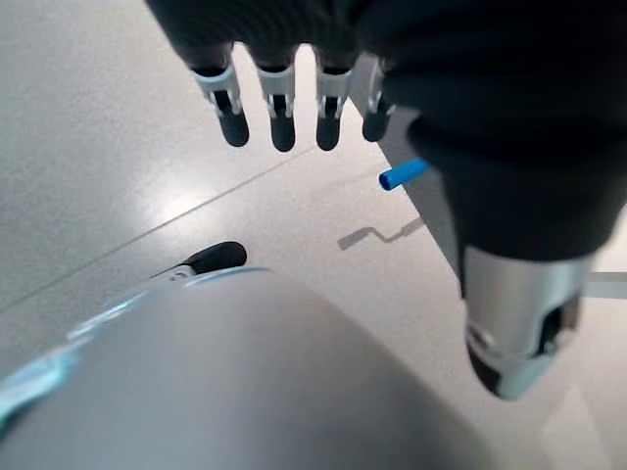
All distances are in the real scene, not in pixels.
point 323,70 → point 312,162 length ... 54.6 centimetres
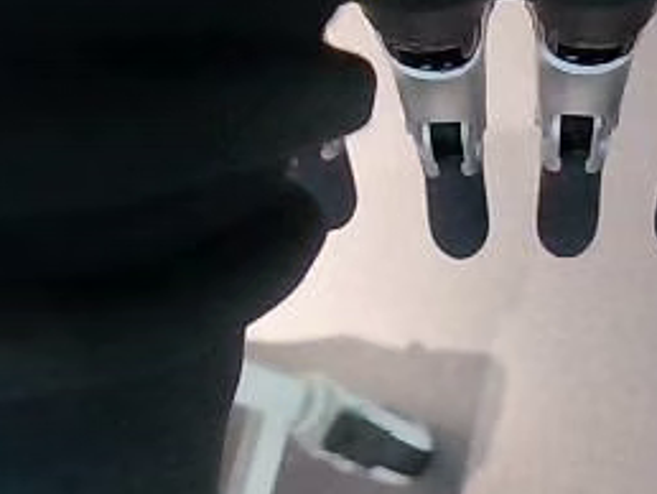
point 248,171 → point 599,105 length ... 10.1 centimetres
